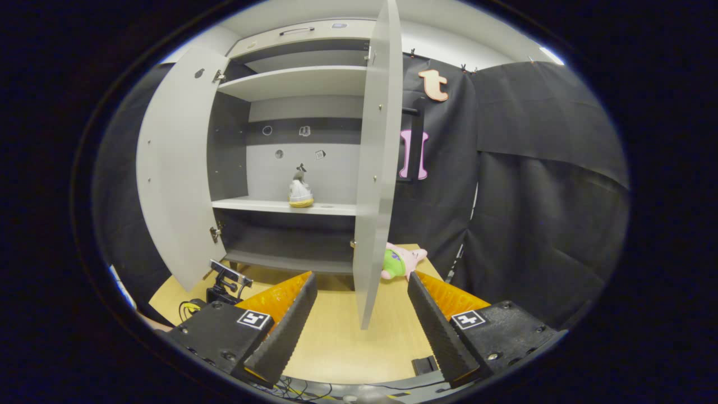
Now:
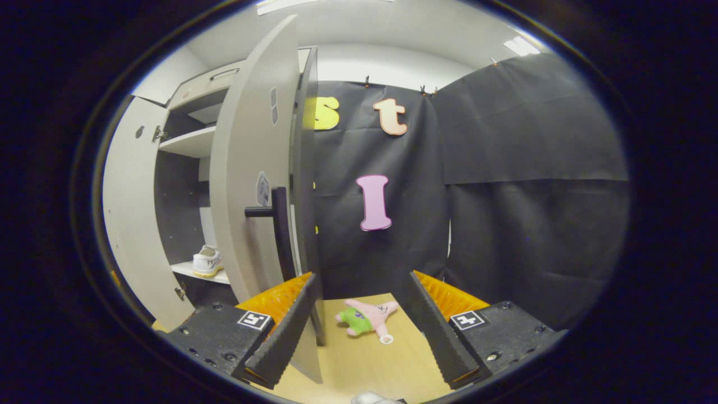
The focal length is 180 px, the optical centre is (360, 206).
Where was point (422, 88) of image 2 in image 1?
[463, 66]
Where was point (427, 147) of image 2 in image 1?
[464, 116]
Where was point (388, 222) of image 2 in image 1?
[424, 174]
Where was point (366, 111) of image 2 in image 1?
[411, 77]
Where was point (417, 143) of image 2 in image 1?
[456, 111]
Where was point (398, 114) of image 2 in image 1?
[440, 84]
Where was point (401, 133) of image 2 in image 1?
[443, 100]
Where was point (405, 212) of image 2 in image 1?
[438, 169]
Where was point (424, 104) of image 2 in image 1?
[464, 79]
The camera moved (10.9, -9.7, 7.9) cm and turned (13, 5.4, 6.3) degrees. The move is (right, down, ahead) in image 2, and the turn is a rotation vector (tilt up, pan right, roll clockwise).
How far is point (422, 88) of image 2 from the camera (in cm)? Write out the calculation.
In image 1: (463, 66)
Lens distortion: too large to triangulate
Depth by eye ≈ 96.3 cm
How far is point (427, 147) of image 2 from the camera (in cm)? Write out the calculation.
In image 1: (464, 116)
Lens distortion: too large to triangulate
Depth by eye ≈ 95.8 cm
